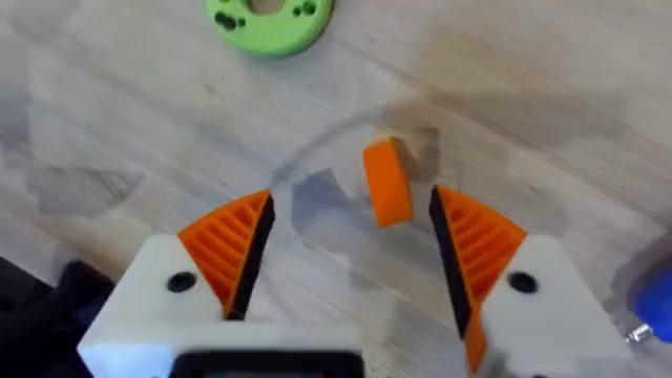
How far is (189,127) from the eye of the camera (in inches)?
12.01

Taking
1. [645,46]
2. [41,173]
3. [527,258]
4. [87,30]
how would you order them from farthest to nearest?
[41,173]
[87,30]
[645,46]
[527,258]

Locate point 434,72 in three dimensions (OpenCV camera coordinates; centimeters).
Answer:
(6.6, -7.9, 27.3)

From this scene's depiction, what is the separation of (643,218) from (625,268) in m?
0.04

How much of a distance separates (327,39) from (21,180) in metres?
0.29

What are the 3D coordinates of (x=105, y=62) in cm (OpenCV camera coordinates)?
(-18.7, -9.6, 30.5)

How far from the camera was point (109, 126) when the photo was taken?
0.31 meters

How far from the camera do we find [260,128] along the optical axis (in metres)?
0.30

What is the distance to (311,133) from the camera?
0.960 ft

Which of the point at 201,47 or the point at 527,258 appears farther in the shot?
the point at 201,47

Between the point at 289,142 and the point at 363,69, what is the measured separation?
0.255ft

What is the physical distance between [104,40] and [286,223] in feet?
0.67

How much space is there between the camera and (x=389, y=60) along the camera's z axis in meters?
0.28

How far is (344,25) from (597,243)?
0.792 ft

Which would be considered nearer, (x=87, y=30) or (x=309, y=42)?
(x=309, y=42)

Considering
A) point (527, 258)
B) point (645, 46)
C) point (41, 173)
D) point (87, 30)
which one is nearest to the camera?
point (527, 258)

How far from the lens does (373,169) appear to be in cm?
22.4

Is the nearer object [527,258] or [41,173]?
[527,258]

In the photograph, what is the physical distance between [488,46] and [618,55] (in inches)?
3.31

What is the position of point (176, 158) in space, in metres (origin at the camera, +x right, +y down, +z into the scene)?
(-0.133, -0.021, 0.311)

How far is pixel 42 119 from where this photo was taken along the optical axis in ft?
1.06

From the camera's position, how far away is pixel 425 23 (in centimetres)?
26.9

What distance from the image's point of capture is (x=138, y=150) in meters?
0.32
